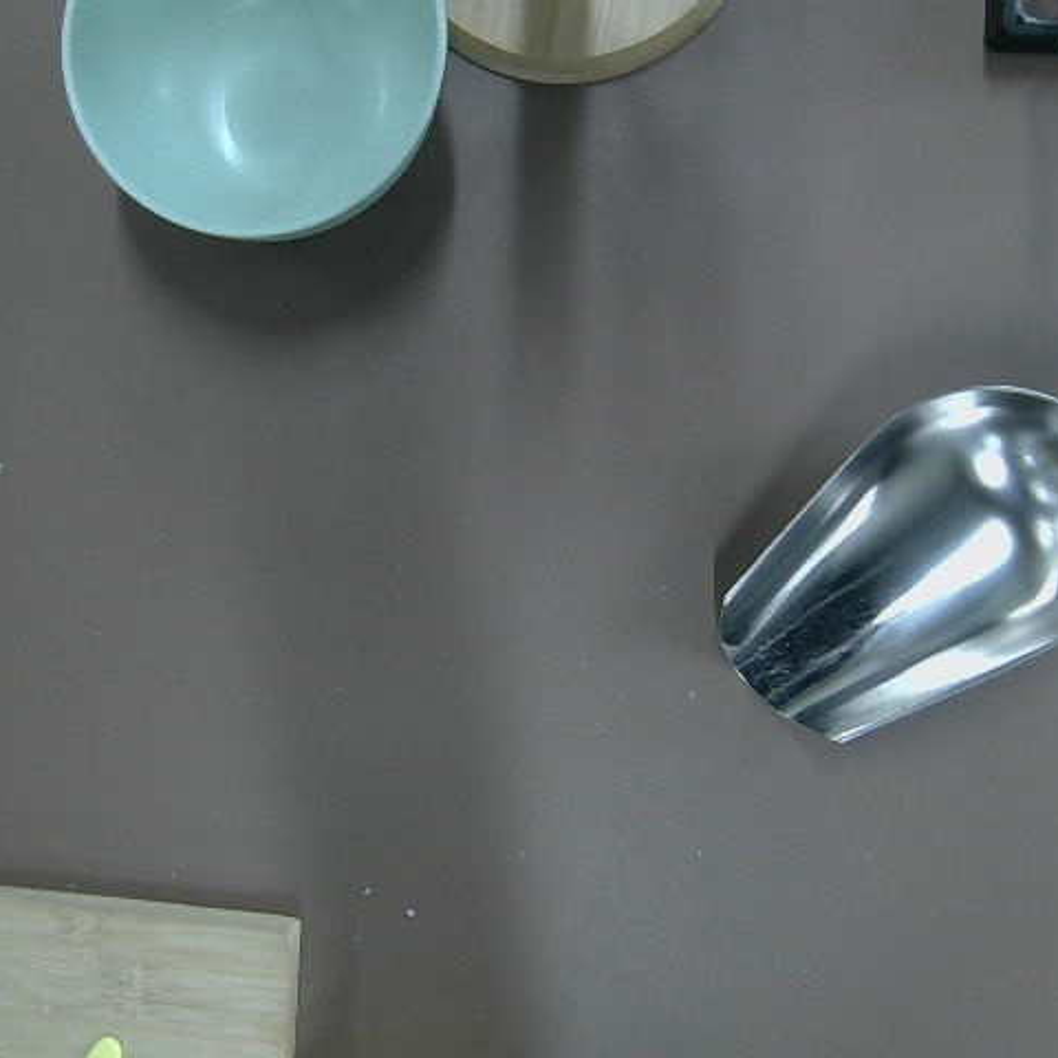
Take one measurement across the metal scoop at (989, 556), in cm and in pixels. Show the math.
Real size ≈ 9.5 cm
Endpoints: (919, 404), (1034, 652)
Size in pixels = √((1034 − 919)² + (652 − 404)²) = 273 px
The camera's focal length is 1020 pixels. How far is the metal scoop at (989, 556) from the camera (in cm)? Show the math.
Distance = focal length × real size / size in pixels = 1020 × 9.5 / 273 = 35.5 cm
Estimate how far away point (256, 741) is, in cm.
40.6
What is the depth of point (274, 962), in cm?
39.4
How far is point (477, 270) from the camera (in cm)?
39.5
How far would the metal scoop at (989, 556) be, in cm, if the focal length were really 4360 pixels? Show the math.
Distance = focal length × real size / size in pixels = 4360 × 9.5 / 273 = 151.7 cm
